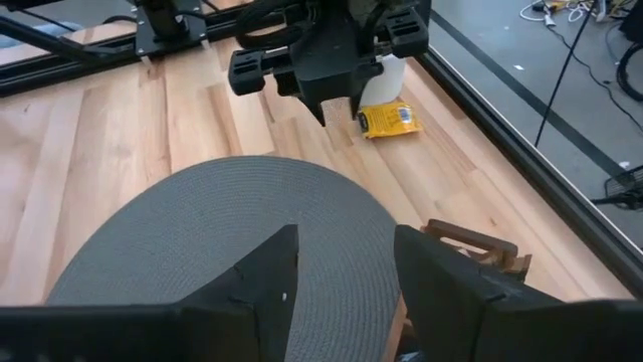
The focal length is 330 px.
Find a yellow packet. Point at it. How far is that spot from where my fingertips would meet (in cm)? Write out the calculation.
Where the fingertips would meet: at (350, 238), depth ≈ 10.9 cm
Yellow packet: at (387, 120), depth ≈ 42.1 cm
Ahead = object depth - fingertip depth = 42.1 - 10.9 = 31.2 cm
Right of the fingertips ≈ 7.8 cm
Down from the fingertips ≈ -9.9 cm
Total distance = √(ahead² + right² + down²) = √(31.2² + 7.8² + (-9.9)²) = 33.6 cm
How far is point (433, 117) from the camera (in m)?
0.429
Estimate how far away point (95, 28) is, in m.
0.667
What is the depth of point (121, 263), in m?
0.342
